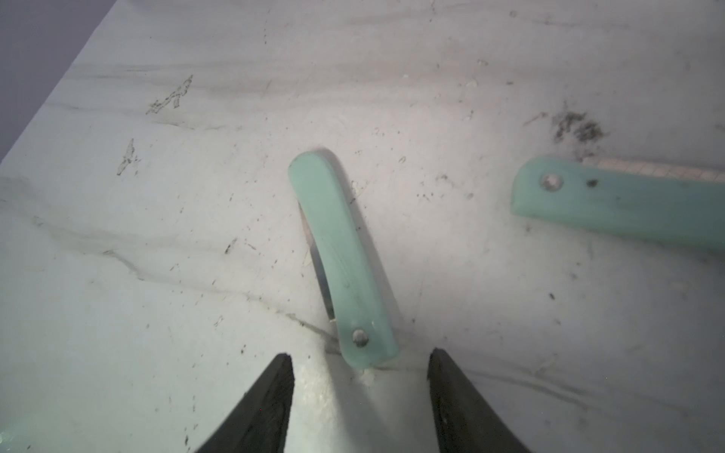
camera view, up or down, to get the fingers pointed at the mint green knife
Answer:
up
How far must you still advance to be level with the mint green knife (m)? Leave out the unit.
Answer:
0.033
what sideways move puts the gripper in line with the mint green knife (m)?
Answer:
left: 0.008
